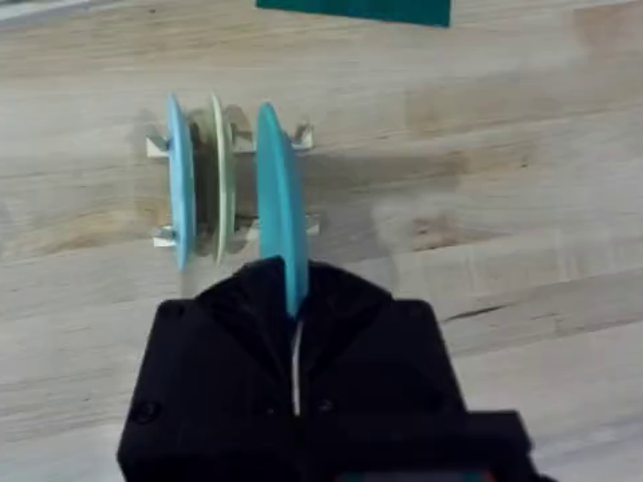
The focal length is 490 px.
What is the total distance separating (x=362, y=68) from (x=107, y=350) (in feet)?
0.99

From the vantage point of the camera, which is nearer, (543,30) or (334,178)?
(334,178)

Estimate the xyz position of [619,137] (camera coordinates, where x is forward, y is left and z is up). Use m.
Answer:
(0.436, -0.255, 0.089)

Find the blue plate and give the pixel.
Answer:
(281, 201)

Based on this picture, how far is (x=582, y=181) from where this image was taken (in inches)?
16.95

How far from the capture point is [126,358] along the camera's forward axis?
0.37 m

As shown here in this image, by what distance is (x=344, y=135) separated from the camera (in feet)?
1.31

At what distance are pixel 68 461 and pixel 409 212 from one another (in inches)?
12.96

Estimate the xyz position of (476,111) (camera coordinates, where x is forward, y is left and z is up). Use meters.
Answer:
(0.417, -0.128, 0.108)

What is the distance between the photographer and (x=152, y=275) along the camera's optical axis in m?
0.37

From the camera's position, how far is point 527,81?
424 mm

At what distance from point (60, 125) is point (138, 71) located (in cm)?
7.3

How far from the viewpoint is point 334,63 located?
398 millimetres

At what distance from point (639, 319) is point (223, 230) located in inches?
14.50

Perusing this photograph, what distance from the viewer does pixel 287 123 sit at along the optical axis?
0.39 metres

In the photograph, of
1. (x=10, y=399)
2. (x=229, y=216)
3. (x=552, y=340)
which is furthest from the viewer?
(x=552, y=340)

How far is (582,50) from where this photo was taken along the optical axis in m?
0.43

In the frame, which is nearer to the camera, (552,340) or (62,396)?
(62,396)
